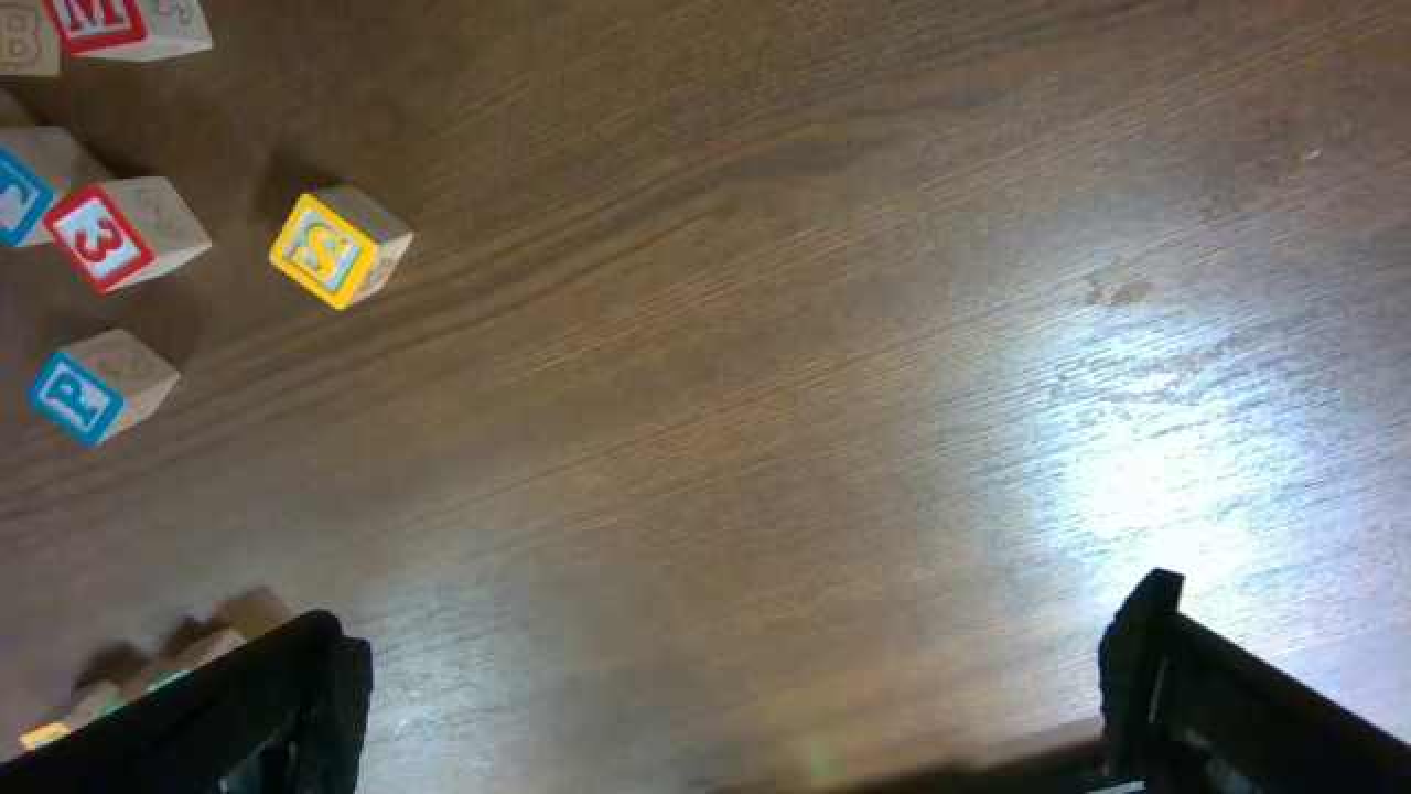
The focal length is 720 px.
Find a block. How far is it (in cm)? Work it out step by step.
Position in the image: (104, 382)
Endpoints: (69, 429), (135, 341)
Size in the image = sqrt((135 - 69)^2 + (429 - 341)^2) = 110 px
Physical size ≈ 4.2 cm
Distance from the camera = focal length * physical size / size in the image = 720 * 4.2 / 110 = 27.5 cm
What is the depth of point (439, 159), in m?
0.267
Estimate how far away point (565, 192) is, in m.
0.269
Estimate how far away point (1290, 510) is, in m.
0.301
